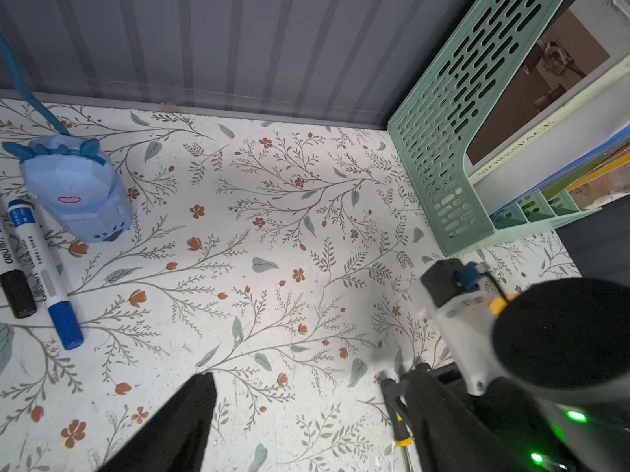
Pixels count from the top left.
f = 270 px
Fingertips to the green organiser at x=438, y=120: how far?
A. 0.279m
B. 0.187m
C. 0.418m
C
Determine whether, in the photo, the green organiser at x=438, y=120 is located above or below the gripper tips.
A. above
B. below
A
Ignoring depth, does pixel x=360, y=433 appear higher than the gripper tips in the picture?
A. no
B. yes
A
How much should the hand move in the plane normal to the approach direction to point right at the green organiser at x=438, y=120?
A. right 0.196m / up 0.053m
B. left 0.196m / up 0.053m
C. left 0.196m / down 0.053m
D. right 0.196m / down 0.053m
A
